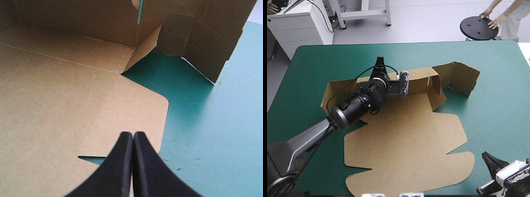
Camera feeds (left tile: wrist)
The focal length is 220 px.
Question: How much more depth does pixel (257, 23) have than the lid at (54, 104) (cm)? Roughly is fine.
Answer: 30 cm.

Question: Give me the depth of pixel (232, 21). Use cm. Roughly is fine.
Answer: 34 cm.

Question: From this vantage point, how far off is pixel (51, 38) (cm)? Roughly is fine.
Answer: 47 cm.

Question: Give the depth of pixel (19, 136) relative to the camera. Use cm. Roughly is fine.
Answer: 30 cm.

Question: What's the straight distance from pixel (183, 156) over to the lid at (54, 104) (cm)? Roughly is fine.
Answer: 21 cm.

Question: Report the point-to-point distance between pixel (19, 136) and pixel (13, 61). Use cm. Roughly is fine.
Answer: 17 cm.

